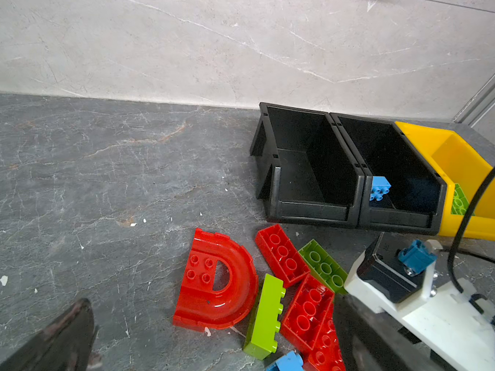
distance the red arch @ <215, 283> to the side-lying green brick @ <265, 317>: 0.06 m
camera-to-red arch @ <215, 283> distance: 0.27 m
